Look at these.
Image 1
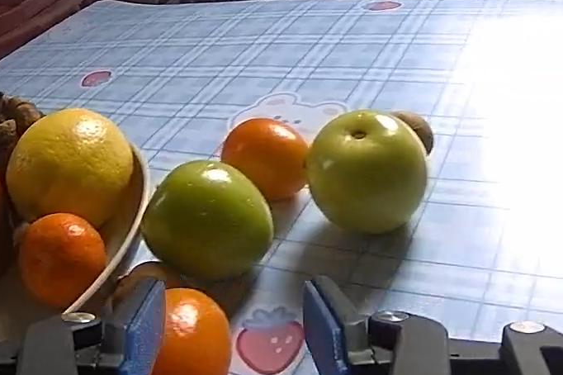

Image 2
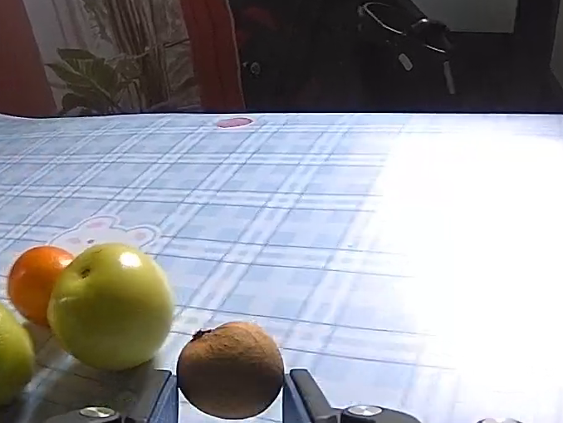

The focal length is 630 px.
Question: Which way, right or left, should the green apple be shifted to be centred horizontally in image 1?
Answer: Left

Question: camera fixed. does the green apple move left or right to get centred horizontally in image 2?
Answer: Right

